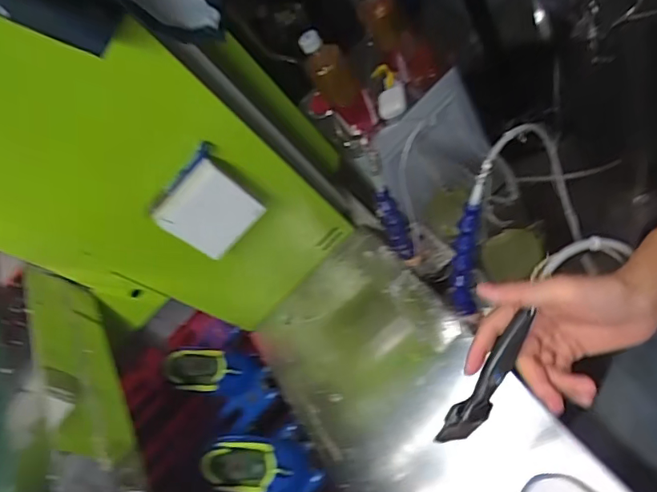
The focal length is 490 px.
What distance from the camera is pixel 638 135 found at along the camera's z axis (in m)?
1.197

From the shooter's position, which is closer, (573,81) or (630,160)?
(573,81)

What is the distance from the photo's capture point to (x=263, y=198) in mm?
626

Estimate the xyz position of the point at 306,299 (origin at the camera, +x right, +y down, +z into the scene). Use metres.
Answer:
(-0.033, 0.080, 0.737)

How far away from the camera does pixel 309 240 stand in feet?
2.316

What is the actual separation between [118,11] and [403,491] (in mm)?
556

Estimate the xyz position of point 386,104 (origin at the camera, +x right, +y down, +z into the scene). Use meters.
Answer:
(0.099, -0.240, 0.829)

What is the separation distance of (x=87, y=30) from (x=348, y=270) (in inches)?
19.52

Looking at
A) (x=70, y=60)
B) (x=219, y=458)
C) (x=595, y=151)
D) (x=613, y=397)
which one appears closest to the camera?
(x=70, y=60)

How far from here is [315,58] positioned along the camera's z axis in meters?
0.786

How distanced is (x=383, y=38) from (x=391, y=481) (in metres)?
0.659

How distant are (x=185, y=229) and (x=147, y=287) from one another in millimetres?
130

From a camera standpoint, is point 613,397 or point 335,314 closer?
point 613,397

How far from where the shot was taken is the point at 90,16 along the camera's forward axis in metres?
0.355

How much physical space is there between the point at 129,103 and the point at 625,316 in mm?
456

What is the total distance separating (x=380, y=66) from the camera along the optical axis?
0.885 meters

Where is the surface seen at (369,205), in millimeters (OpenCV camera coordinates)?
(68, -67, 806)

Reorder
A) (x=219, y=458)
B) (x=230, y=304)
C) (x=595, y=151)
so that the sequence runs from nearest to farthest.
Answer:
(x=219, y=458) < (x=230, y=304) < (x=595, y=151)

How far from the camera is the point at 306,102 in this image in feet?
3.154

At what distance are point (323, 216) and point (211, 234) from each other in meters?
0.201

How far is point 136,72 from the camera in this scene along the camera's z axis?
1.378 feet

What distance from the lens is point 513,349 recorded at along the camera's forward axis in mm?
390

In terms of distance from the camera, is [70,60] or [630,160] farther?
[630,160]
